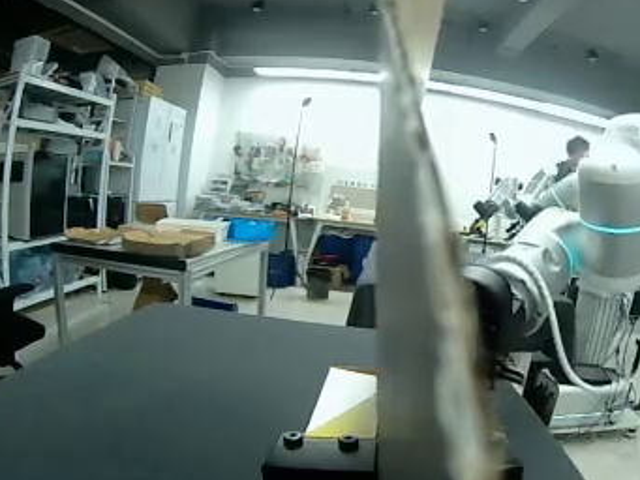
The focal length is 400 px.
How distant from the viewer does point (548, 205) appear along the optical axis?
128.0cm

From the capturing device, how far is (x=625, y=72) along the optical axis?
3.690m

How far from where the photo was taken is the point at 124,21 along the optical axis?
323.3cm

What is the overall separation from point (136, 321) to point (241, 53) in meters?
4.495

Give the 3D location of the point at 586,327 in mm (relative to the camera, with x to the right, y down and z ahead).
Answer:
(1300, 428, 1590)

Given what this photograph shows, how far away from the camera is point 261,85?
4.898 meters

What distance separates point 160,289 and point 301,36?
356.8 centimetres

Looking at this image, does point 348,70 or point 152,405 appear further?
point 348,70

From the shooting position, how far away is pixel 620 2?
2435 mm

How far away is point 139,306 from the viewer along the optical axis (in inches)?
75.87

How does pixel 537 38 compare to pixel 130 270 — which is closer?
pixel 130 270

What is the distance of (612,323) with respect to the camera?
1.550 metres

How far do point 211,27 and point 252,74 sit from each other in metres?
0.895

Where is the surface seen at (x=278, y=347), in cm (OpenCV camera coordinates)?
(-7.1, 17.5, 62.9)

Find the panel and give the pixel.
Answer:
[419, 267]

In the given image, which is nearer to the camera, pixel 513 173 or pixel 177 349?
pixel 177 349

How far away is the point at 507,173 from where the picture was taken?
458.3cm

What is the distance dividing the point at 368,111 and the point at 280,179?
54.64 inches
